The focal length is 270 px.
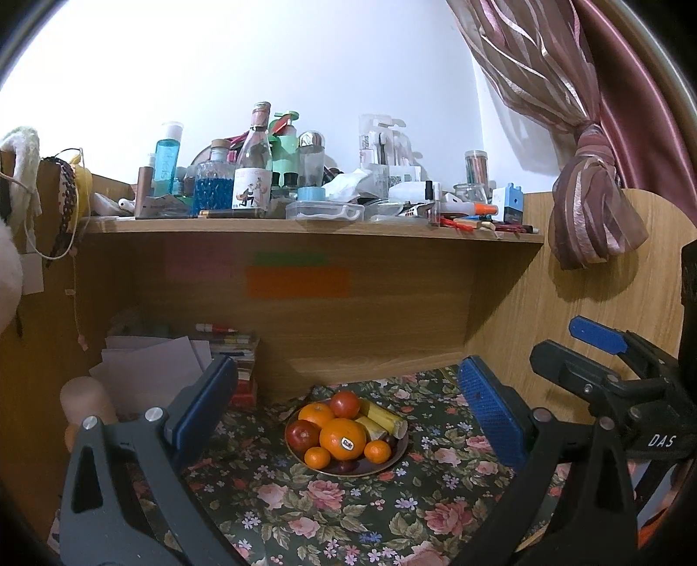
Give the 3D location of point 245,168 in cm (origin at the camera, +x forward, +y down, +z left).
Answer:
(29.7, -14.2, 13.0)

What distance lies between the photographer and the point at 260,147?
0.31 metres

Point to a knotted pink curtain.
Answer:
(588, 191)

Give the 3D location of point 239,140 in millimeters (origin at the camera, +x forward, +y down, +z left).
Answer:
(403, -253, 195)

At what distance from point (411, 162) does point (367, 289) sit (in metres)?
0.28

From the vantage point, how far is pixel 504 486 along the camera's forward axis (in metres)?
0.24

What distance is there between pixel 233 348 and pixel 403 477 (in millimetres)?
343

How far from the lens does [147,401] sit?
0.32 metres

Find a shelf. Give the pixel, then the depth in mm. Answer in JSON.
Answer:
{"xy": [305, 226], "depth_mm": 296}

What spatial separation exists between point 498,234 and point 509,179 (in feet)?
0.90

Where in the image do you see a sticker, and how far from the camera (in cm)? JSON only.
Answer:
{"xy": [344, 440], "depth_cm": 31.6}

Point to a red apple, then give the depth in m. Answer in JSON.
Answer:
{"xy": [303, 435], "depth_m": 0.328}

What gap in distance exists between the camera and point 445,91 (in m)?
0.54

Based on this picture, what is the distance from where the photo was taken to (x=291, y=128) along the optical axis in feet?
1.34

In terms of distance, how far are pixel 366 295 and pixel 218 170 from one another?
1.226 feet

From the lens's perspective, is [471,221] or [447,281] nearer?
[471,221]

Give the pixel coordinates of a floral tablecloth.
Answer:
(314, 514)

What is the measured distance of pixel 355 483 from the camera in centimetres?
29.0

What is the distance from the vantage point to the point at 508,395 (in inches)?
2.94

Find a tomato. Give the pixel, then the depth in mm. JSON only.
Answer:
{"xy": [343, 404], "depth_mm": 372}

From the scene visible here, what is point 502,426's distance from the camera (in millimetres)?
67

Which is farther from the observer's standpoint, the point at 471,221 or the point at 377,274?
the point at 377,274

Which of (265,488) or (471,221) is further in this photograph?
(471,221)
